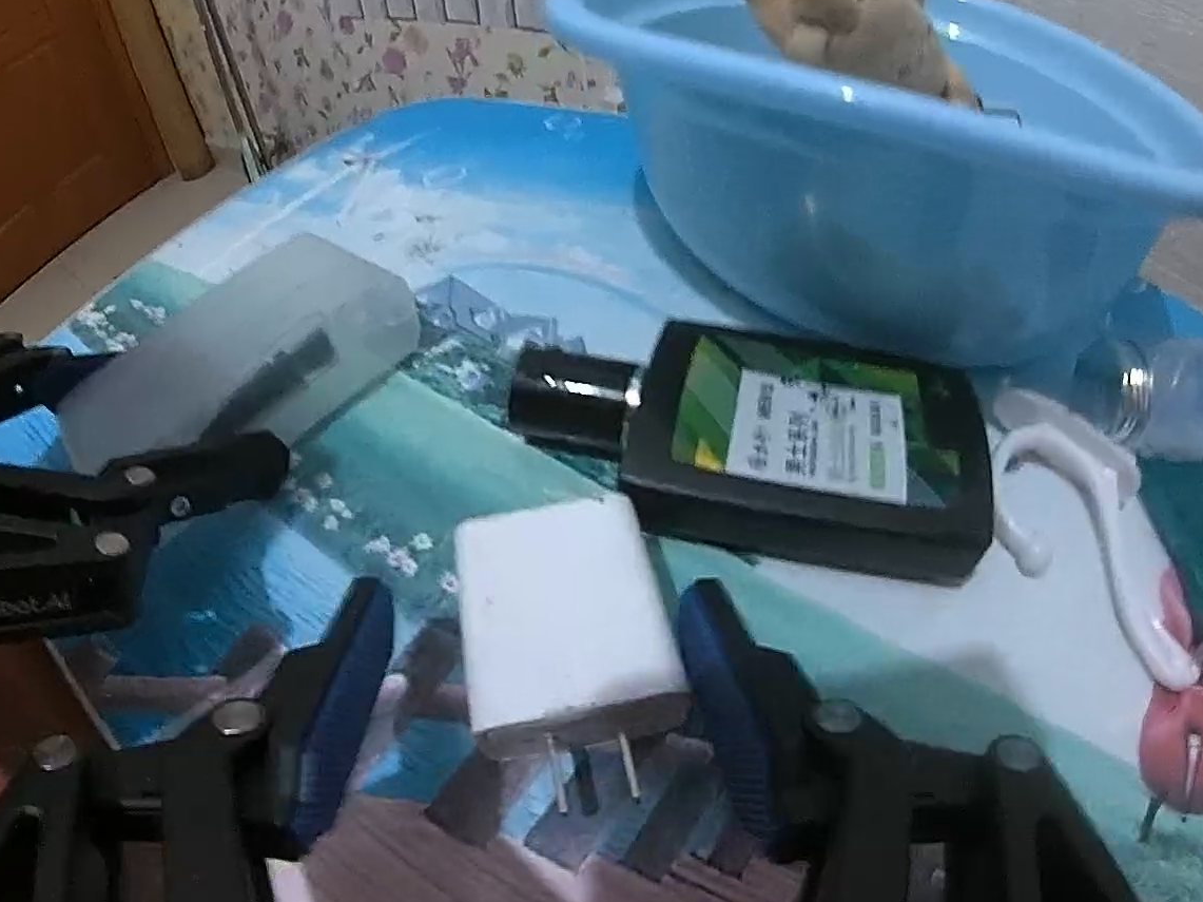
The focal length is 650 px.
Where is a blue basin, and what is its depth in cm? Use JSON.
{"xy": [915, 238], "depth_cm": 12.9}
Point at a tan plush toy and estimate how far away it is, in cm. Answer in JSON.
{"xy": [852, 6], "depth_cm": 13.0}
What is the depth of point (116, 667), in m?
0.14
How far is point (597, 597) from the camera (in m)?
0.11
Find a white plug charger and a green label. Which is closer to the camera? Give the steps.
White plug charger: at (562, 629), depth ≈ 11.0 cm
Green label: at (799, 449), depth ≈ 13.5 cm
Compare the depths: 11.0 < 13.5
Answer: white plug charger
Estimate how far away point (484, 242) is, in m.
0.25
